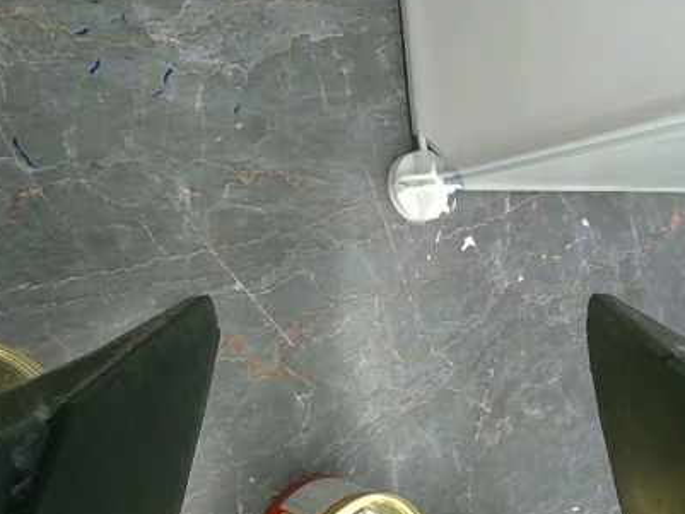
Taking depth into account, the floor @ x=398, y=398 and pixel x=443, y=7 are 0.194 m apart.
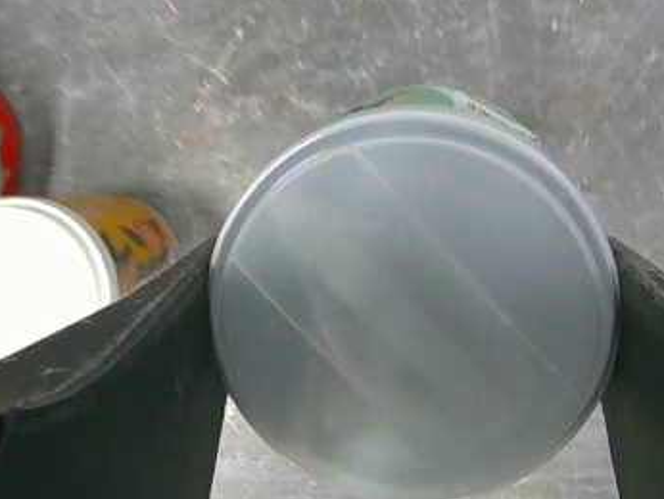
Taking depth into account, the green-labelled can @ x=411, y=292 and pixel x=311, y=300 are 0.016 m apart.
